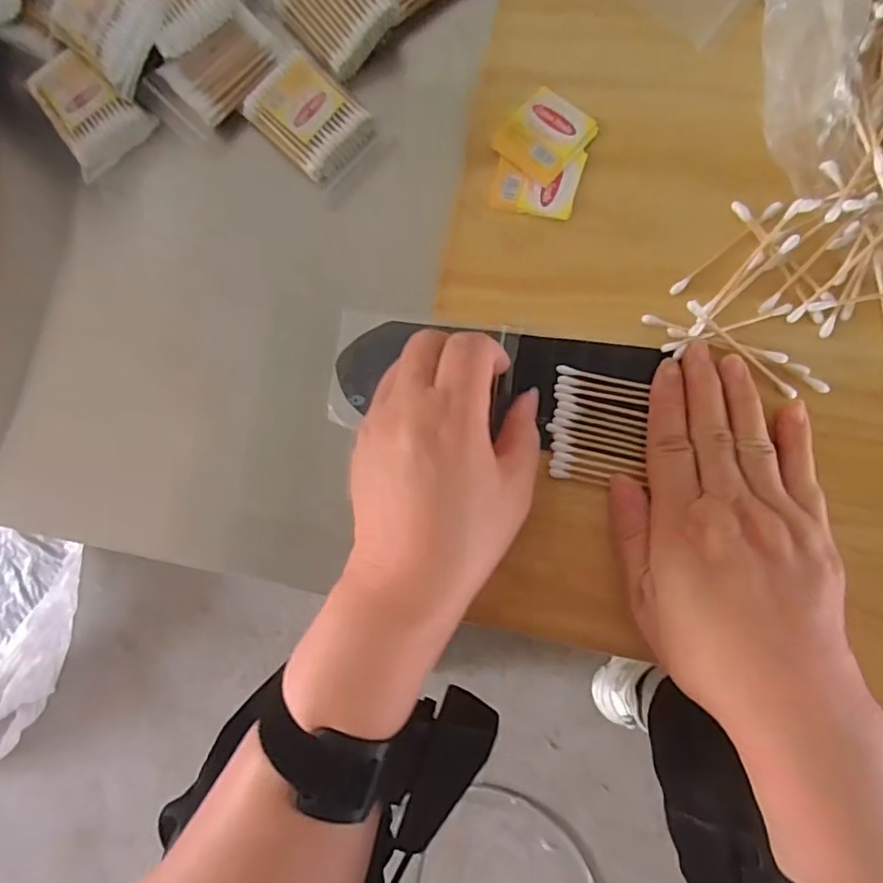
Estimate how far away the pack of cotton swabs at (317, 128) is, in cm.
38.1
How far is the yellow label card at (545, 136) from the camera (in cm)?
31.2
